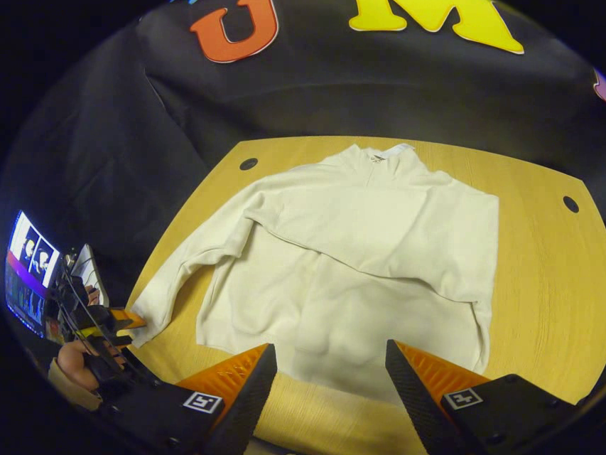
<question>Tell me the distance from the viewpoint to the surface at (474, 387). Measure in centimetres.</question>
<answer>Looks like 5.1cm.</answer>
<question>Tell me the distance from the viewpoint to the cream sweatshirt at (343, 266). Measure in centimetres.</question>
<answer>Looks like 32.6cm.</answer>
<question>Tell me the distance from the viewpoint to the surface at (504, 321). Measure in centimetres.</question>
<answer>Looks like 19.4cm.</answer>
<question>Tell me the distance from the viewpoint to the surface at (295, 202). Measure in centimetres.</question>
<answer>Looks like 44.6cm.</answer>
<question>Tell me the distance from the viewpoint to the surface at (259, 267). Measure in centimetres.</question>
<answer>Looks like 37.2cm.</answer>
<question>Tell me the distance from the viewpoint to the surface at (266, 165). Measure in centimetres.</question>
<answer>Looks like 59.2cm.</answer>
